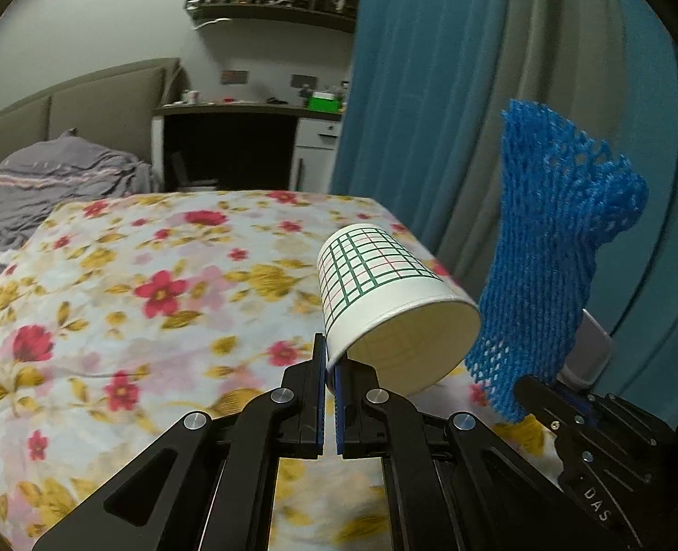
[request] What's the camera's distance to the paper cup?
[reply] 10 centimeters
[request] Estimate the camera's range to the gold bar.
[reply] no gold bar in view
[request] Nearer to camera: the floral sheet at (x=149, y=302), or the spot at pixel (x=140, y=145)?
[reply] the floral sheet at (x=149, y=302)
